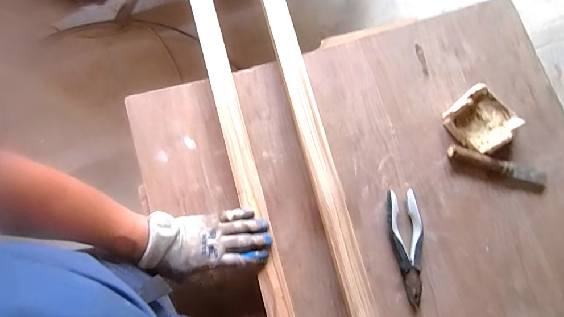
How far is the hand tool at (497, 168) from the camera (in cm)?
64.3
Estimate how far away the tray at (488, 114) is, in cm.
64.6
